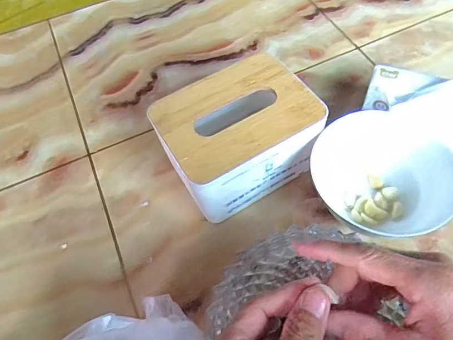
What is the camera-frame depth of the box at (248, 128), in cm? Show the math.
Edges: (176, 171), (311, 89)
Real size parallel to the image plane ≈ 17.4 cm
Size in the image = √((311 − 176)² + (171 − 89)²) = 158 px
Focal length ≈ 380 px
Depth = focal length × real size / size in the image = 380 × 17.4 / 158 = 41.8 cm
